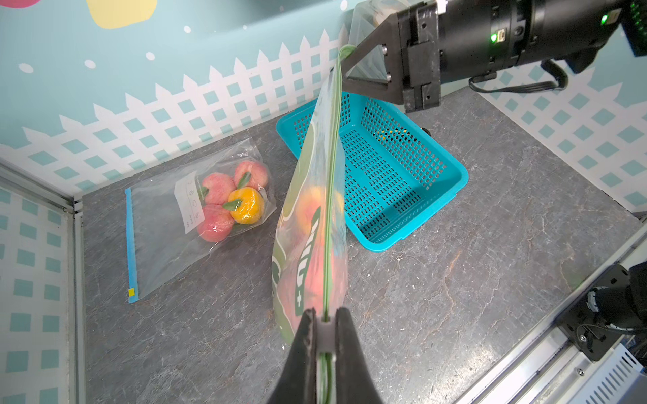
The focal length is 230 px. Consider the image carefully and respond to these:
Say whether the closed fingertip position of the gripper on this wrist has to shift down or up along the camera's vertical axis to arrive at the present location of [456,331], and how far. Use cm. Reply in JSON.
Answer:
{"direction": "down", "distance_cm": 17.8}

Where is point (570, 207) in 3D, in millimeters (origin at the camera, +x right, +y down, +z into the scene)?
(566, 26, 524)

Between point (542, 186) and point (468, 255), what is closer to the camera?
point (468, 255)

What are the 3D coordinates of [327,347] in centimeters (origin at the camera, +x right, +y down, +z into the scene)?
(0.0, 5.2, 8.2)

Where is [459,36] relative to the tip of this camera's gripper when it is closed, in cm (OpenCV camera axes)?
(9.9, -16.1, 7.3)

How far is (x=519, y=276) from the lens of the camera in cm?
45.1

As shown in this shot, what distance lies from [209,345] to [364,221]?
0.366 m

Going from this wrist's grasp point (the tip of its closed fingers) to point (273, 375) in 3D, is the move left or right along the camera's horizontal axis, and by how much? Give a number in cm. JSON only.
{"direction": "left", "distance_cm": 8.9}

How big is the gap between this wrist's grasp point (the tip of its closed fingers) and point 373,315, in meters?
0.372

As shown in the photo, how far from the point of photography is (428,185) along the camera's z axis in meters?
0.525

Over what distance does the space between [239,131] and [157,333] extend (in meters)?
0.501

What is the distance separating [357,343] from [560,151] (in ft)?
2.883

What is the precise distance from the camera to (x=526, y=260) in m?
0.466

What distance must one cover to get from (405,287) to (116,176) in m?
0.748

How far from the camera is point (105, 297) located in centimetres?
43.7

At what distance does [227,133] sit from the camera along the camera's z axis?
2.194 feet

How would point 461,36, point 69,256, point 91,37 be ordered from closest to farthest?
1. point 461,36
2. point 91,37
3. point 69,256

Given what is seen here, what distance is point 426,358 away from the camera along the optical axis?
0.388 metres

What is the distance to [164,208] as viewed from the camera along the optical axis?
0.519 m

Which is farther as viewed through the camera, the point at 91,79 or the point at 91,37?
the point at 91,79

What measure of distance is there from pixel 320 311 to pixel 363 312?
0.376 metres

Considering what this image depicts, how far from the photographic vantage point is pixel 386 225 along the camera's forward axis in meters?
0.502

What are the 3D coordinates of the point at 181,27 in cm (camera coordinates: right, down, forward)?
(-28.6, -31.2, 44.7)

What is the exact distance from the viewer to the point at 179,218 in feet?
1.655

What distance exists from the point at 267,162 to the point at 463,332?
21.01 inches

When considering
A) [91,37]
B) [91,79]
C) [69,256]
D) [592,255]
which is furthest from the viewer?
[69,256]

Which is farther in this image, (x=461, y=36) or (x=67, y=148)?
(x=67, y=148)
